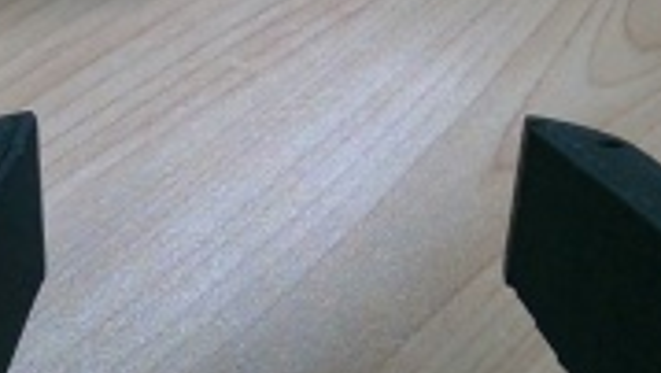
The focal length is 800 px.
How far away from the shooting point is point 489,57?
17.2cm

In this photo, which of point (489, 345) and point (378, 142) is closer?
point (489, 345)

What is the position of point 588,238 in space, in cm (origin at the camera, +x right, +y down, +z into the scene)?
(2.6, 0.5, 8.7)

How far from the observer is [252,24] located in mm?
173

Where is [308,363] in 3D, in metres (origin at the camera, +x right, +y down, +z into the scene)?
(-0.004, 0.028, 0.133)

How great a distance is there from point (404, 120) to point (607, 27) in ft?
0.17

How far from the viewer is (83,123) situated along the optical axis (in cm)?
15.4

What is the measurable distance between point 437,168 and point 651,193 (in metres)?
0.07

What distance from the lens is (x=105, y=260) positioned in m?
0.14

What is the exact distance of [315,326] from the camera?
0.447ft

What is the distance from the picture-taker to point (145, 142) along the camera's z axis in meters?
0.15

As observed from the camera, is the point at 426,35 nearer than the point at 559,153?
No

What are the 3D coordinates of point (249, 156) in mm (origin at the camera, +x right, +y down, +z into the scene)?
(-16, -6, 154)

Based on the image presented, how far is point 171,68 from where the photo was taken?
0.538 ft

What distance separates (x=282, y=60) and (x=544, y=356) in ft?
0.25

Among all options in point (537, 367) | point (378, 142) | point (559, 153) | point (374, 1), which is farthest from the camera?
point (374, 1)

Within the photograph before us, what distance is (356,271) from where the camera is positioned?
0.14 metres

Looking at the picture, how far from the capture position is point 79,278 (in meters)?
0.14

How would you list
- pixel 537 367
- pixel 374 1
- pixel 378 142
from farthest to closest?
pixel 374 1 > pixel 378 142 > pixel 537 367

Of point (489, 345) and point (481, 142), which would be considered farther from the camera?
point (481, 142)

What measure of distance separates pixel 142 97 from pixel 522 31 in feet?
0.27
